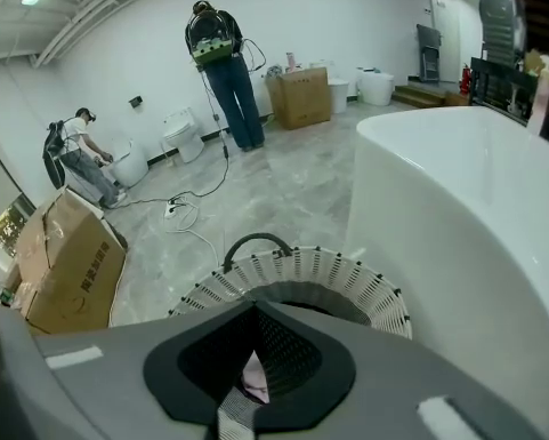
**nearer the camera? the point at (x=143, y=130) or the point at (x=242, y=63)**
point at (x=242, y=63)

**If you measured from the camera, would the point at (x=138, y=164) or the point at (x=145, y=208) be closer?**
point at (x=145, y=208)

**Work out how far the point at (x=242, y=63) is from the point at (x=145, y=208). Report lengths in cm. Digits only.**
164

